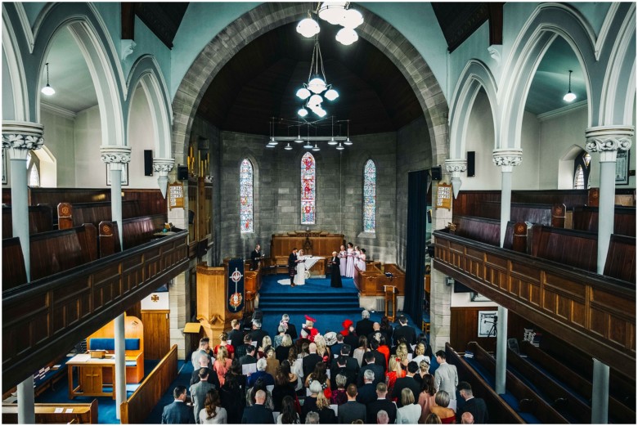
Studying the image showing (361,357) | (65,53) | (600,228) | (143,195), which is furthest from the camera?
(143,195)

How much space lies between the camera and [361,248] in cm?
1850

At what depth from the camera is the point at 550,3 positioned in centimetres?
706

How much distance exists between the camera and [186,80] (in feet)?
38.7

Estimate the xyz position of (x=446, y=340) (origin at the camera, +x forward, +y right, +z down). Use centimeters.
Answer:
(1188, 357, 358)

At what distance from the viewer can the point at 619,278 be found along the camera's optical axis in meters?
5.36

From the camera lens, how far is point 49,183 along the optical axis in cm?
1341

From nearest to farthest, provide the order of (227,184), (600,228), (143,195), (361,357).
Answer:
1. (600,228)
2. (361,357)
3. (143,195)
4. (227,184)

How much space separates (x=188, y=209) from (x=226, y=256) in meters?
6.33

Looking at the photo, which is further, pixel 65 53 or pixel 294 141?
pixel 294 141

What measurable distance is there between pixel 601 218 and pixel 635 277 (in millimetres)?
992

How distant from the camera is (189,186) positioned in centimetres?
1294

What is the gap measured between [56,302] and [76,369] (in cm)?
706

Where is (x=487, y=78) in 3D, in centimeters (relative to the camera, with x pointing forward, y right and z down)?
(977, 390, -309)

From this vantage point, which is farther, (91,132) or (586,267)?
(91,132)

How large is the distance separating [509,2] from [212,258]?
12.9 metres

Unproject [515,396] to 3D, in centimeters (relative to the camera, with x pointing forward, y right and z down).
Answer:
(908, 422, 395)

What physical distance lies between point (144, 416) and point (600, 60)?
9938 mm

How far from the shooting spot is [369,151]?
764 inches

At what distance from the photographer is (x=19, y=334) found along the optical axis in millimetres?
4578

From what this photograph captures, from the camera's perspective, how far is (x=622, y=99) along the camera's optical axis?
5859 mm

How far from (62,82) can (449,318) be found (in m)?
12.6

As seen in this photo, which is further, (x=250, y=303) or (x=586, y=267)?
(x=250, y=303)
